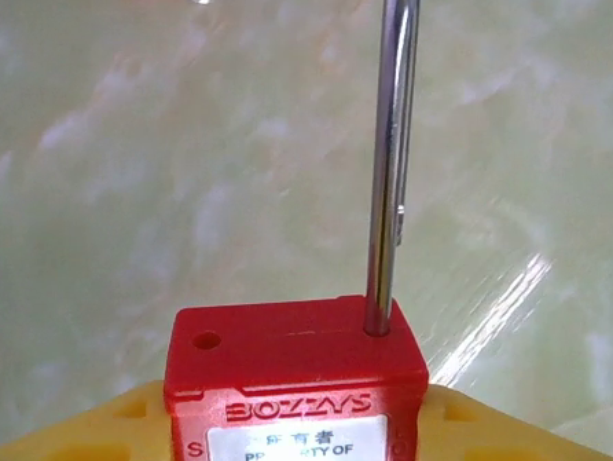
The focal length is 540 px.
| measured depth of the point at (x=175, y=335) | 8.4 cm |
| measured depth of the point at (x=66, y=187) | 16.7 cm |
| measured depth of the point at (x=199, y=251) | 17.2 cm |
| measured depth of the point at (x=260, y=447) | 7.9 cm |
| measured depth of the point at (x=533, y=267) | 18.9 cm |
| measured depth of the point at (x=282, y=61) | 18.0 cm |
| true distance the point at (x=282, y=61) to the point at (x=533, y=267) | 11.1 cm |
